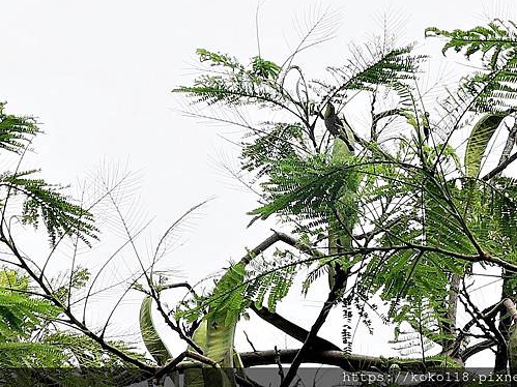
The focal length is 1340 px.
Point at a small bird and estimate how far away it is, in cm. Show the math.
Pixel: (336, 125)
Endpoints: (326, 102), (352, 151)
Size in pixels = sqrt((352 - 326)^2 + (151 - 102)^2) = 55 px
Real size: about 11.0 cm
Distance = focal length * real size / size in pixels = 1340 * 11.0 / 55 = 268.0 cm
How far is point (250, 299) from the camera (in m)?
2.281
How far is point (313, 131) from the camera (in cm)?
270.3
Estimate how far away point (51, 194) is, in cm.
260.2
